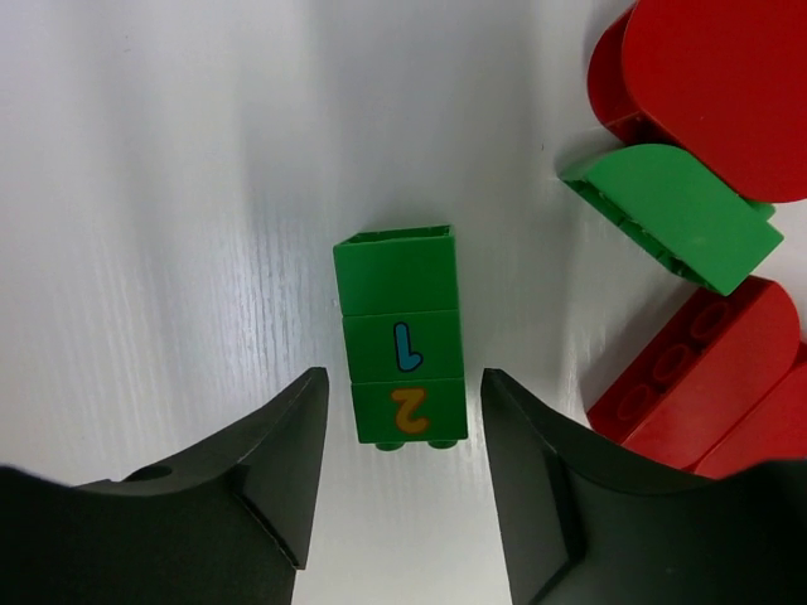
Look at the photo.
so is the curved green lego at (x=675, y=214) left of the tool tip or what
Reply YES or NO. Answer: NO
